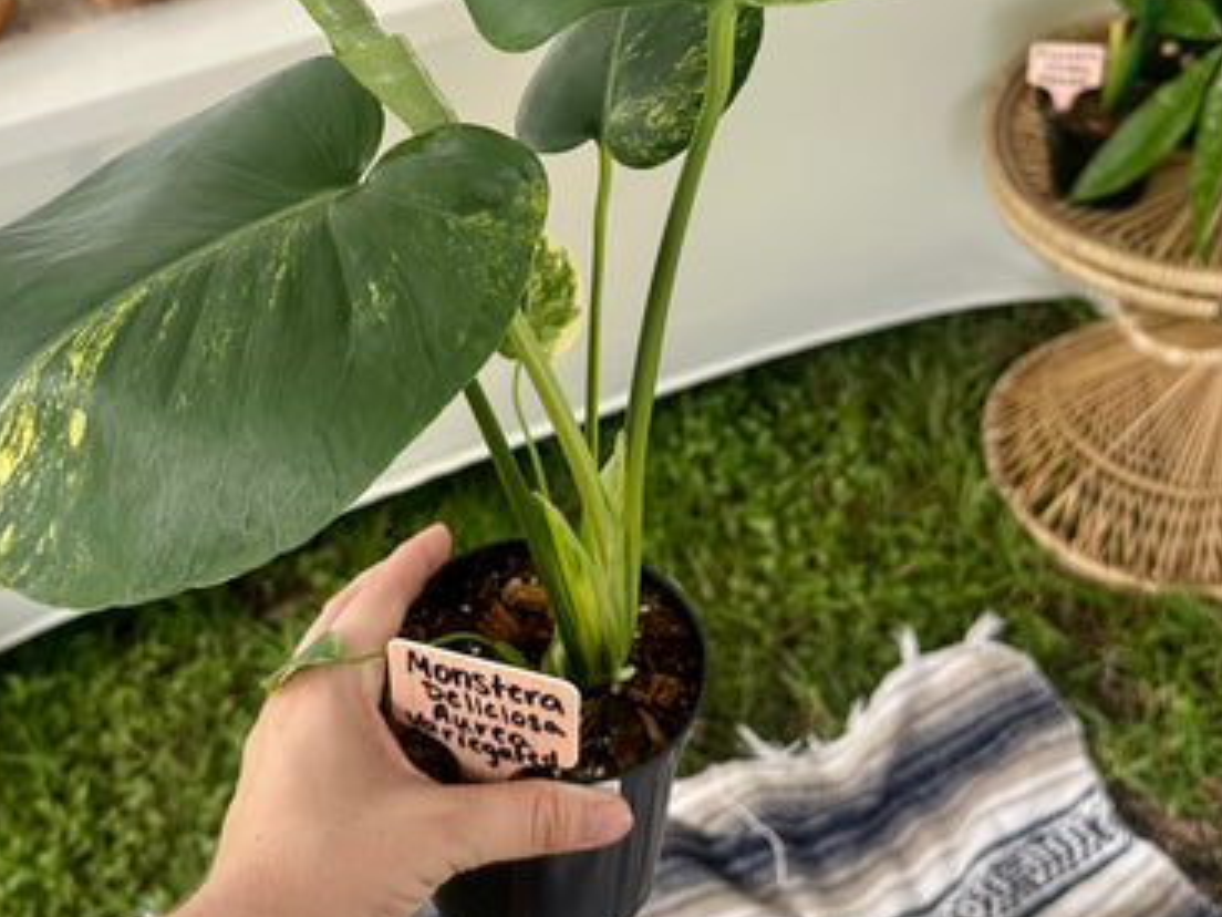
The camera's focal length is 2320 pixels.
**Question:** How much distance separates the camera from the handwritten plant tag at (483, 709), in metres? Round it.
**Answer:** About 0.71 metres.

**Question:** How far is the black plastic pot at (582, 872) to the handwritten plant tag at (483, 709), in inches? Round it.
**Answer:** About 3 inches.

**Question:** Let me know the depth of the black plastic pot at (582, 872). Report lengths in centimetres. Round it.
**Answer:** About 76 centimetres.

